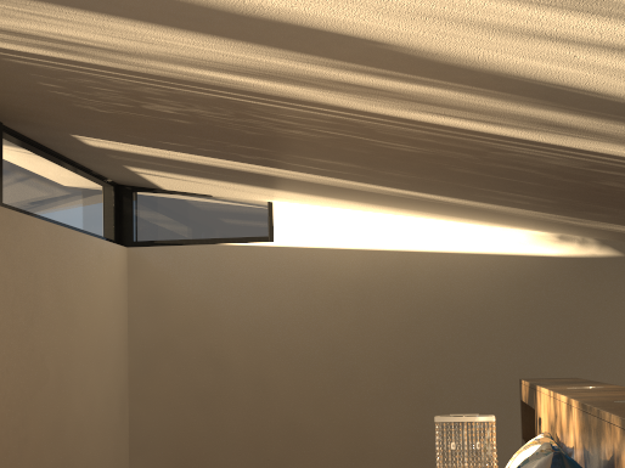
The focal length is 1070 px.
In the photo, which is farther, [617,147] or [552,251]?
[552,251]

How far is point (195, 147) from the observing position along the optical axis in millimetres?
6070

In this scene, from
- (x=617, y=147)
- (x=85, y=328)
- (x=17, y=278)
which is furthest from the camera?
(x=85, y=328)

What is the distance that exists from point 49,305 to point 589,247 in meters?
3.75

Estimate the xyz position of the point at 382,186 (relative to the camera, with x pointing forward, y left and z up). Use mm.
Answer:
(6570, -427, 288)

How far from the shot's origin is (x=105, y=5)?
138 inches

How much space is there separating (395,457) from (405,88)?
4.20 meters

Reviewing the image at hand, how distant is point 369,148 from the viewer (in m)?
5.39

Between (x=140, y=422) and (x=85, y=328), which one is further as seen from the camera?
(x=140, y=422)

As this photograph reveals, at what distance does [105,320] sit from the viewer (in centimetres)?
753

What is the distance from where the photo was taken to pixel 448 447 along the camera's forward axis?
4299 mm

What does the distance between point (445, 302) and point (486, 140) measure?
10.1 feet

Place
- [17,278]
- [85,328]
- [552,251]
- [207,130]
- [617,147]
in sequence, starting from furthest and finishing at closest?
[552,251], [85,328], [17,278], [207,130], [617,147]

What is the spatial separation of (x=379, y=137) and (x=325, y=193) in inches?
85.6

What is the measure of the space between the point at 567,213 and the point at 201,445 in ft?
10.4

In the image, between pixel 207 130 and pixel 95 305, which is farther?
pixel 95 305

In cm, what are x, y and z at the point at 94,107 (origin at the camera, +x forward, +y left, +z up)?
(529, 107, 62)

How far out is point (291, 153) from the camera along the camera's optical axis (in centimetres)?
584

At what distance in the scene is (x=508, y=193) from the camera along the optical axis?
244 inches

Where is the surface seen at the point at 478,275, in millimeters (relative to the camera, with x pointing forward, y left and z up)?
(7722, -1194, -299)

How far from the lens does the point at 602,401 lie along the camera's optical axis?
285 centimetres

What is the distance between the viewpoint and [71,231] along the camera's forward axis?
6.94 meters

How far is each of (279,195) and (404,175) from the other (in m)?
1.73
